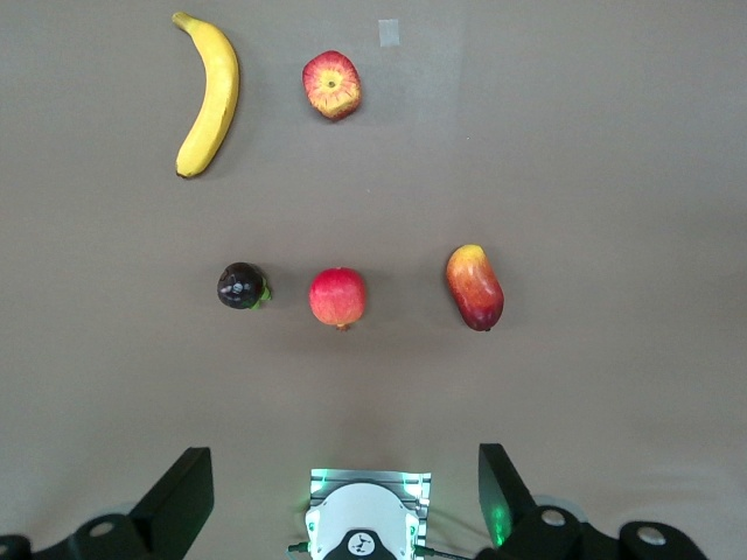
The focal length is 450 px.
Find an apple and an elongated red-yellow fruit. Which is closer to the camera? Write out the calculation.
Apple: at (330, 75), depth ≈ 51.7 cm
Elongated red-yellow fruit: at (470, 277), depth ≈ 59.7 cm
Comparison: 51.7 < 59.7
Closer: apple
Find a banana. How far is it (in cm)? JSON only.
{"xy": [203, 140], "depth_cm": 56.3}
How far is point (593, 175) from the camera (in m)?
0.60
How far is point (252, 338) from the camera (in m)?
0.67
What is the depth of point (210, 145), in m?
0.57
